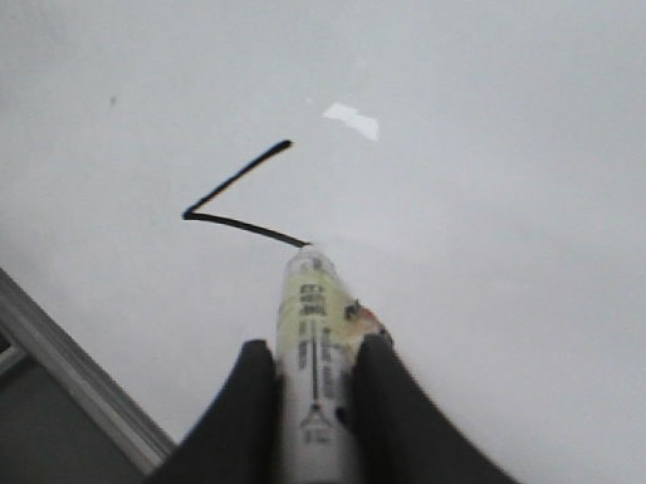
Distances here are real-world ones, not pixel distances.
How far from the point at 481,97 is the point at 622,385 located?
81 millimetres

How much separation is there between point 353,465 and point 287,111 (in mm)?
144

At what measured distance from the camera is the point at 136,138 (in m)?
0.25

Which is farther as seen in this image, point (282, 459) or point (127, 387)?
point (127, 387)

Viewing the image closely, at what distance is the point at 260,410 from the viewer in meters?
0.09

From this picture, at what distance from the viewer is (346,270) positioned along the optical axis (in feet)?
0.64

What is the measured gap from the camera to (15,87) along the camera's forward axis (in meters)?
0.29

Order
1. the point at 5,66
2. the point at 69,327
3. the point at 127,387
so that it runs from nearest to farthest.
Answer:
the point at 127,387
the point at 69,327
the point at 5,66

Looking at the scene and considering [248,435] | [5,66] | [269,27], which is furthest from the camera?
[5,66]

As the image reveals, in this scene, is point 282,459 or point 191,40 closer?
point 282,459

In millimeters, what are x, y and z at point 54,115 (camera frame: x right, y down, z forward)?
(-122, -58, 277)

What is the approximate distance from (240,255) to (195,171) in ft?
0.12

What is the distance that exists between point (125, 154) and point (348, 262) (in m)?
0.12

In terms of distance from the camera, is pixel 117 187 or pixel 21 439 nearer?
pixel 117 187

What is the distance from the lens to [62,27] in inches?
10.70

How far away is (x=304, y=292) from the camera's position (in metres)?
0.14

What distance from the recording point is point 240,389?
0.09 meters

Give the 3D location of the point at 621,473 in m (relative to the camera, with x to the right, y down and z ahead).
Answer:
(0.073, 0.056, 0.154)

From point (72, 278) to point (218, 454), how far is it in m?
0.22

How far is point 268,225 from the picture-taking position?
21.2 cm

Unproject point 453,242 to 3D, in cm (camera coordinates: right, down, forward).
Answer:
(3.7, 0.0, 17.5)

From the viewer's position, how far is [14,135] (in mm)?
295

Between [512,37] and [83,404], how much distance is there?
219mm
